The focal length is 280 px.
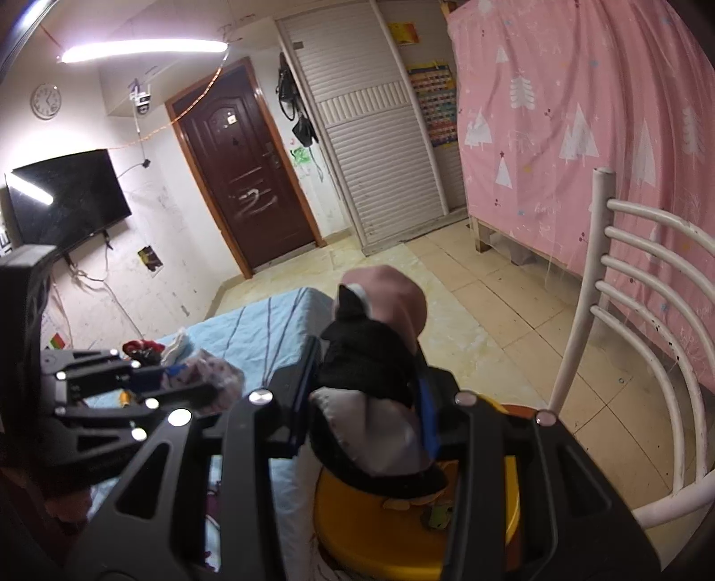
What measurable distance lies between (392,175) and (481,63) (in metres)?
1.085

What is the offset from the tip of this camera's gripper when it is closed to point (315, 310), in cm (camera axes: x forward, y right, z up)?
(23.1, -6.3, -0.2)

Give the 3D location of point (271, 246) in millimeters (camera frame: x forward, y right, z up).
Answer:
(2636, -900, 349)

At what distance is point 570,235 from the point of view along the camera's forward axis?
855 mm

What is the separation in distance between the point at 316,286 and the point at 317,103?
4.399ft

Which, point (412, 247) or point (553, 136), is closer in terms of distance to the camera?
point (553, 136)

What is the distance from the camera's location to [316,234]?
2.629 meters

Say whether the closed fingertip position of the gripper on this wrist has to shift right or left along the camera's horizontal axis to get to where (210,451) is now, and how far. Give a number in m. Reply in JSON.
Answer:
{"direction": "left", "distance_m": 0.047}

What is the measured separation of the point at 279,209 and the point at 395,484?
2671 millimetres

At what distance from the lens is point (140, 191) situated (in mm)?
1579

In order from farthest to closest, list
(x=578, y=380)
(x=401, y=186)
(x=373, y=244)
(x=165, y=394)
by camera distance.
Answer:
(x=373, y=244) > (x=401, y=186) > (x=578, y=380) > (x=165, y=394)

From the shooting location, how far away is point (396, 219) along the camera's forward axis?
6.861 feet

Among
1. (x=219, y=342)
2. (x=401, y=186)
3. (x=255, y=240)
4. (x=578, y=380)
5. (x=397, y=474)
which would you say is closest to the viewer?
(x=397, y=474)

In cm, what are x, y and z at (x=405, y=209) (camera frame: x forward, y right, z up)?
(206.6, 33.2, 55.7)

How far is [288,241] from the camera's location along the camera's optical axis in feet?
8.701

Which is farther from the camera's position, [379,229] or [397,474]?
[379,229]

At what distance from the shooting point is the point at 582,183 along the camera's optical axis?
730mm

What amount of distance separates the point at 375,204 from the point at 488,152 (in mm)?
989

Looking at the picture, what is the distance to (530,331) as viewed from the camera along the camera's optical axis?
1.040 meters

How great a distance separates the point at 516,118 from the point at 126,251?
234.4cm

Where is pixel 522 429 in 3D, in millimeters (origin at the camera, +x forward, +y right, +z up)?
(64, 49, -45)

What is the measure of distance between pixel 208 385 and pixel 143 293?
1.835m

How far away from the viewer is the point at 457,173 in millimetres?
2041

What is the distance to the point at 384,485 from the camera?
72 millimetres

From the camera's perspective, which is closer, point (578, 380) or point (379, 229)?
point (578, 380)

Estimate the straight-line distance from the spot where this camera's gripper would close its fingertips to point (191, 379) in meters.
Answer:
0.128

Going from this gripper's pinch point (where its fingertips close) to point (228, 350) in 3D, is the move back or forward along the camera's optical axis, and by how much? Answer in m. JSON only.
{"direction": "forward", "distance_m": 0.190}
